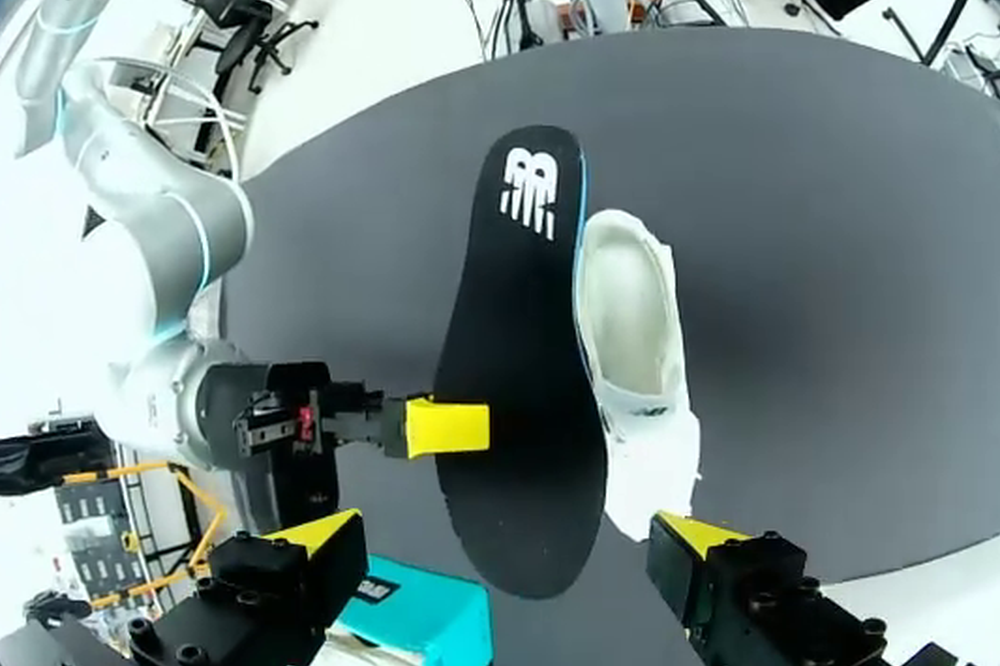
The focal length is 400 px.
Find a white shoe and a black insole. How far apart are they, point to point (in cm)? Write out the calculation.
White shoe: at (627, 306), depth ≈ 30.8 cm
Black insole: at (526, 498), depth ≈ 18.8 cm
Gap in the image plane ≈ 14.3 cm
Depth gap = 30.8 - 18.8 = 12.0 cm
Total distance = √(gap in the image plane² + depth gap²) = √(14.3² + 12.0²) = 18.7 cm
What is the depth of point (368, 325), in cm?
50.2
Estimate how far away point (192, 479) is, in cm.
206.1
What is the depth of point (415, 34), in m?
1.386
